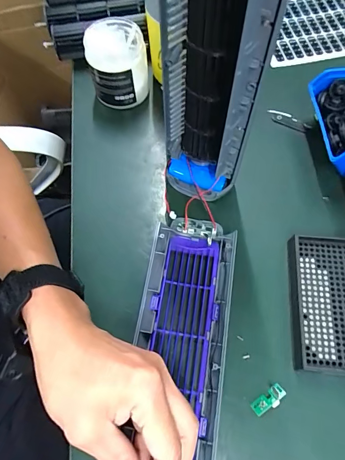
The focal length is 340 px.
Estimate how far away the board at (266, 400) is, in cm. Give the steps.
Opposite edges: (255, 414), (283, 388)
Real span ≈ 3.5 cm
Apparent span = sqrt((283 - 255)^2 + (414 - 388)^2) = 38 px
Distance from the camera = focal length * real span / apparent span = 340 * 3.5 / 38 = 31.3 cm
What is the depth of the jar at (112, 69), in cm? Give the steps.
Opposite edges: (115, 16), (115, 109)
Real span ≈ 12.2 cm
Apparent span = 109 - 16 = 93 px
Distance from the camera = focal length * real span / apparent span = 340 * 12.2 / 93 = 44.6 cm
